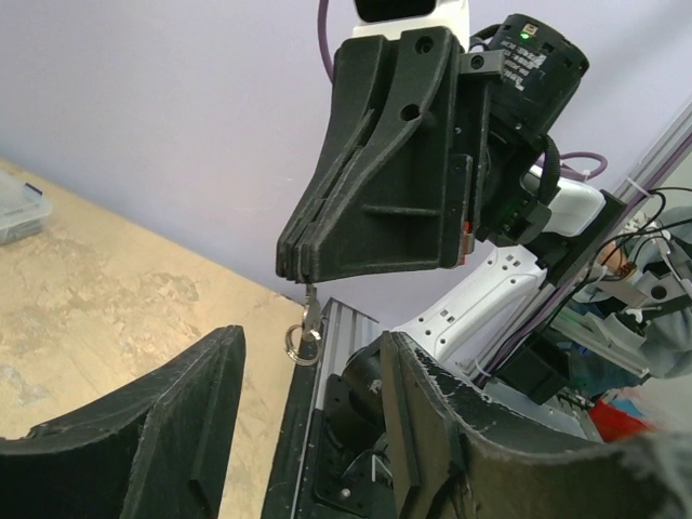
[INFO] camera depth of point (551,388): 87.1 cm
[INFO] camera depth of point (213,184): 74.6 cm
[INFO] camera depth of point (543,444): 6.1 cm
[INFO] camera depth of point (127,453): 6.4 cm
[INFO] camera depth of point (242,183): 74.3 cm
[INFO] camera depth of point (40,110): 71.6 cm
